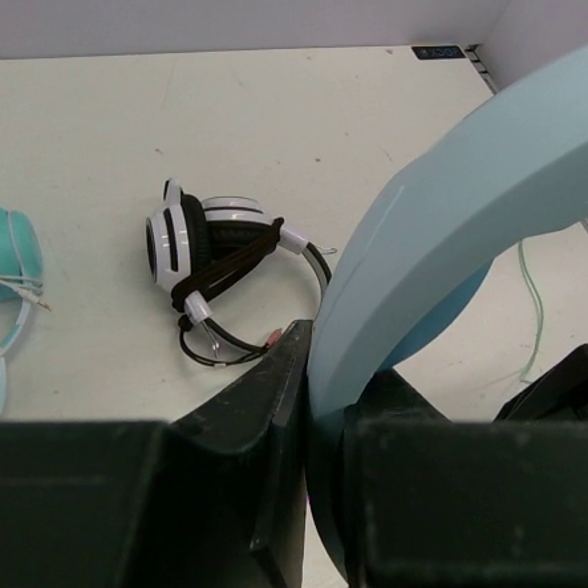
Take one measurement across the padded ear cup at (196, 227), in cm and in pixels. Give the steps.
Physical size ≈ 7.3 cm
Endpoints: (191, 195), (202, 266)
Size in pixels = sqrt((202 - 191)^2 + (266 - 195)^2) = 72 px
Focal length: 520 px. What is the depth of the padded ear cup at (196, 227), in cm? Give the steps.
Distance = focal length * physical size / size in pixels = 520 * 7.3 / 72 = 52.7 cm
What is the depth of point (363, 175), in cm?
73.0
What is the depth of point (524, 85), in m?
0.077
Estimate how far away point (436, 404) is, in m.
0.599
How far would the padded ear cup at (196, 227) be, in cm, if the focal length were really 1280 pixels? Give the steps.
Distance = focal length * physical size / size in pixels = 1280 * 7.3 / 72 = 129.8 cm
